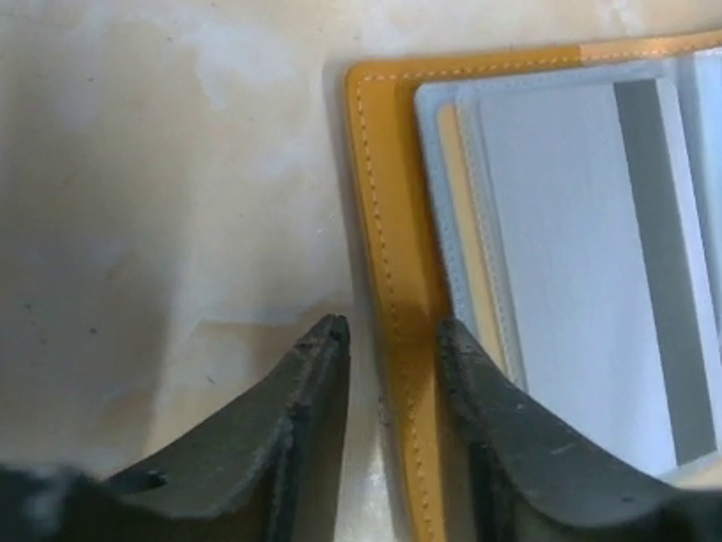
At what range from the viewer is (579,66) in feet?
0.504

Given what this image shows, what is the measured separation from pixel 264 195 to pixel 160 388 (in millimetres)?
39

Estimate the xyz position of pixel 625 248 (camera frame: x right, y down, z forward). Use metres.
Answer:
(0.055, -0.005, 0.156)

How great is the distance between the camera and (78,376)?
0.433ft

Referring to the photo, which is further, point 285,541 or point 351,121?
point 351,121

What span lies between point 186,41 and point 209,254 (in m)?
0.038

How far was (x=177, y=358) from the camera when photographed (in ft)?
0.449

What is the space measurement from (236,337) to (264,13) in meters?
0.059

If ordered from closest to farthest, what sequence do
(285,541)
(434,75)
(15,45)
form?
(285,541)
(15,45)
(434,75)

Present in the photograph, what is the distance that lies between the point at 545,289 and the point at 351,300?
3.9cm

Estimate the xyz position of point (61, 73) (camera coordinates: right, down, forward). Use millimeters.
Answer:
(-50, -33, 128)

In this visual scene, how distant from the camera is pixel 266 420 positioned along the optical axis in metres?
0.096

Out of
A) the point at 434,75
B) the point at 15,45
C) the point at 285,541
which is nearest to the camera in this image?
the point at 285,541

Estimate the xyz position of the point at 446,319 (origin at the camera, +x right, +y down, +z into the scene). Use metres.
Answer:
(0.016, 0.009, 0.145)

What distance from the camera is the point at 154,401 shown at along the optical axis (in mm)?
136

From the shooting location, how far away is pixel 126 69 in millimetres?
131

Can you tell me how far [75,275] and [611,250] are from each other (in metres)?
0.103

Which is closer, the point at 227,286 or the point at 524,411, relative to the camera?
the point at 524,411

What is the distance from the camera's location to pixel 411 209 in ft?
0.475

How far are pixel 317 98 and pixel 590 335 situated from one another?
7.2 cm

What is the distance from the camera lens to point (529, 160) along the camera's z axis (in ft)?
0.489

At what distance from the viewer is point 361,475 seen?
0.489 feet

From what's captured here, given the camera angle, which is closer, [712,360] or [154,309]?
[154,309]
